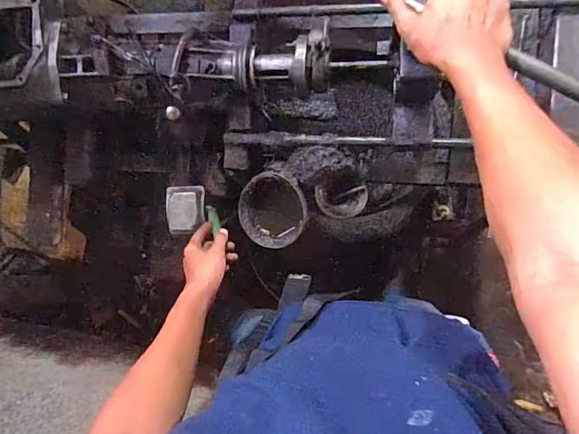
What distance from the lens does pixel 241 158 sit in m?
0.727

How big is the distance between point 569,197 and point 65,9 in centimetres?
73.2

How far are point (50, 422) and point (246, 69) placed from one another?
35.63 inches

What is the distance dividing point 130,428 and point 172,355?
0.096 m

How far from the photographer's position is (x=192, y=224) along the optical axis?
0.758 metres

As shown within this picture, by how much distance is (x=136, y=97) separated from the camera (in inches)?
26.47

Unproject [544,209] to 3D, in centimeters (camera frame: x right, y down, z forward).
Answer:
(16.7, -0.5, 29.4)

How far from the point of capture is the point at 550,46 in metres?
0.673

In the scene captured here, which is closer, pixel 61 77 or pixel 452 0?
pixel 452 0

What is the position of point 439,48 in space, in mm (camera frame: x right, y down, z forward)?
(143, -162, 425)

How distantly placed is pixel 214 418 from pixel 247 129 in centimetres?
47.6

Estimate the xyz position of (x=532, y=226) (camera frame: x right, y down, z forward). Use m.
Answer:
(0.162, 0.007, 0.299)

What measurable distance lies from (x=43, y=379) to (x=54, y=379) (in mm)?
28

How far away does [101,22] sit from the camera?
832 mm

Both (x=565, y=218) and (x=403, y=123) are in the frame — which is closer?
(x=565, y=218)

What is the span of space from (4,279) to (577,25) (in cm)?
171.2

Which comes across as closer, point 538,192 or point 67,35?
point 538,192

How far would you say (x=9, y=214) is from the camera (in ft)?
4.775

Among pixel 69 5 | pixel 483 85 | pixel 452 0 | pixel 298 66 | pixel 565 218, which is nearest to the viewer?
pixel 565 218

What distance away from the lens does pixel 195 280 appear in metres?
0.593

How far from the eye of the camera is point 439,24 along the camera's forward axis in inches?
16.92

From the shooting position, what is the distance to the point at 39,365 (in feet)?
4.005

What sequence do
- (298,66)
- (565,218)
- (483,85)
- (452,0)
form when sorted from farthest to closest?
(298,66) → (452,0) → (483,85) → (565,218)
